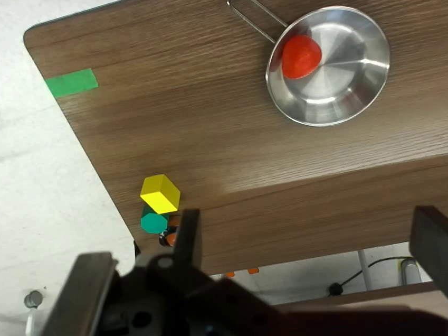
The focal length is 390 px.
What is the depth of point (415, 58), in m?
0.442
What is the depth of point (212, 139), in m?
0.503
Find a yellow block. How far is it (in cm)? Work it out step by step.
Pixel: (160, 194)
Edges: (145, 178), (176, 209)
Size in the image = √((176 - 145)² + (209 - 178)²) = 44 px
True size ≈ 6.2 cm
Distance from the camera = focal length · true size / size in the image = 390 · 6.2 / 44 = 55.0 cm
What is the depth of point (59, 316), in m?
0.091
